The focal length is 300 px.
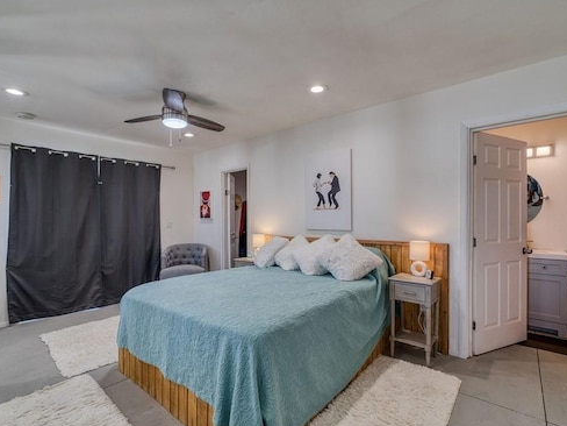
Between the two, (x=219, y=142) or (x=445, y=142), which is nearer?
(x=445, y=142)

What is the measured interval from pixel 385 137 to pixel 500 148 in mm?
1125

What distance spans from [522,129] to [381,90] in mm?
2360

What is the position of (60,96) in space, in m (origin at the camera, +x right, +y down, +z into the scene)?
(-2.30, -1.20, 3.01)

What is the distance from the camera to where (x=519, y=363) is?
2.72 m

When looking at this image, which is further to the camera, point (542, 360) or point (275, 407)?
point (542, 360)

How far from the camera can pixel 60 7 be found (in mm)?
1756

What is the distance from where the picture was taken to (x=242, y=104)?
10.8 ft

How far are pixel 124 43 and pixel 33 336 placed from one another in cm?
333

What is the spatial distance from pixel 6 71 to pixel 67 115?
3.69 ft

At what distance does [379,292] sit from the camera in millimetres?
2755

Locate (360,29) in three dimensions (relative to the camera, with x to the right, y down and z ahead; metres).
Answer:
(0.51, -1.22, 2.03)

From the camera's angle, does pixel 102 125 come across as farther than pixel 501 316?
Yes

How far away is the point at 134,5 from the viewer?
1755 millimetres

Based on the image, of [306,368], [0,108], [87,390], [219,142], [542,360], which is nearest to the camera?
[306,368]

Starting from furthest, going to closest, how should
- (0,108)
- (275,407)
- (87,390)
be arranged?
(0,108), (87,390), (275,407)

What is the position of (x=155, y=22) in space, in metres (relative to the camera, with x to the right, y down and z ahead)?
(-0.83, -1.22, 1.91)

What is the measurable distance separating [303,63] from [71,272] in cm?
416

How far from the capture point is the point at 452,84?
2.91 m

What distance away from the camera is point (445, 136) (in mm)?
3001

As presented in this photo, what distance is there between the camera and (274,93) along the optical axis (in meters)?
3.04

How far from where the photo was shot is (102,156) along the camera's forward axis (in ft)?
14.8

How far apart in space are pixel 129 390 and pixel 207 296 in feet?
3.21
